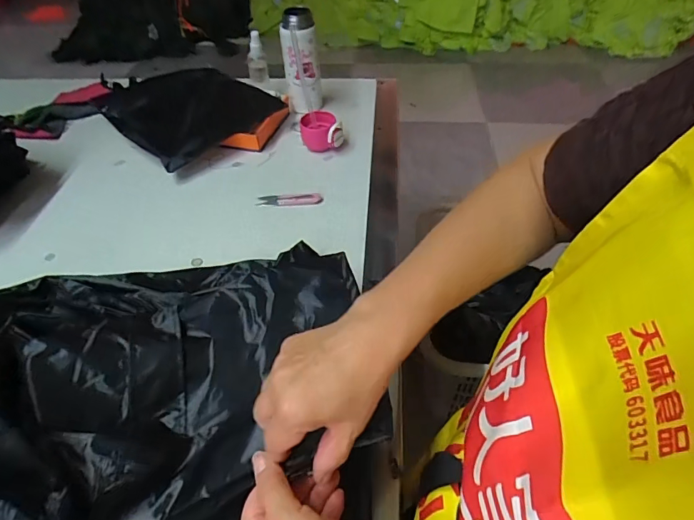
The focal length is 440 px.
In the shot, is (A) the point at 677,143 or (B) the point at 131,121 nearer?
(A) the point at 677,143

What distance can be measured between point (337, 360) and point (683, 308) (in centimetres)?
18.7

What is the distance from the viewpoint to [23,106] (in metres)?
1.087

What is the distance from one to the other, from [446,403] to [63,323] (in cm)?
92.7

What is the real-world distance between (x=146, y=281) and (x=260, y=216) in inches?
7.92

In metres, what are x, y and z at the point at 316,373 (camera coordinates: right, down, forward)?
(-0.020, 0.075, 0.288)

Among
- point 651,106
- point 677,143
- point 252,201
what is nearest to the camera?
point 677,143

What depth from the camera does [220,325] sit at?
0.478m

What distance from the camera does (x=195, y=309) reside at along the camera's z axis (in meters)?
0.494

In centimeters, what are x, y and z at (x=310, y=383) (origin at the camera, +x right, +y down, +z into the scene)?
(-2.4, 8.0, 28.6)

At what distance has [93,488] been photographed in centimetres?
37.1

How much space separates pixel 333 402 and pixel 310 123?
0.618 meters

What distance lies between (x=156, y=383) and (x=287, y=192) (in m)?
0.374

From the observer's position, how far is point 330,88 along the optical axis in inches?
37.29

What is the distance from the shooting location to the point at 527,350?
9.71 inches

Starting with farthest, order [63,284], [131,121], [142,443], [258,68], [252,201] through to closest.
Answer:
[258,68]
[131,121]
[252,201]
[63,284]
[142,443]

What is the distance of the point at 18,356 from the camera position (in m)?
0.422

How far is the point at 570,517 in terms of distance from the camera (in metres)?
0.171

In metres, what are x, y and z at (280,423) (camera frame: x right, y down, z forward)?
(-0.043, 0.107, 0.287)

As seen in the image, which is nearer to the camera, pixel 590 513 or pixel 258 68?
pixel 590 513

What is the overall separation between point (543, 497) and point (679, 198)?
15.1 centimetres

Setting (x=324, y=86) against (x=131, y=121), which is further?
(x=324, y=86)

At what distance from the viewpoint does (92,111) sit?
847mm
